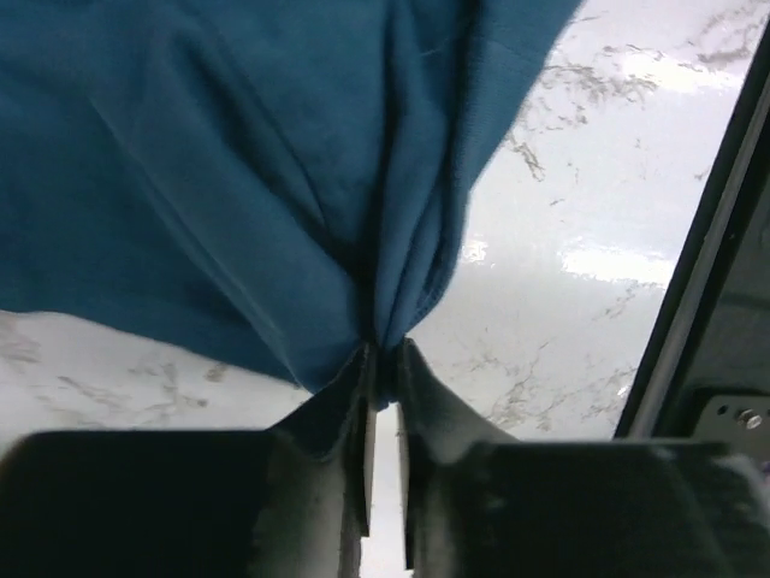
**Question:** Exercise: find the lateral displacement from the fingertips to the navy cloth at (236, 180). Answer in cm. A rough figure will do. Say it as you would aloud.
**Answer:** left by five centimetres

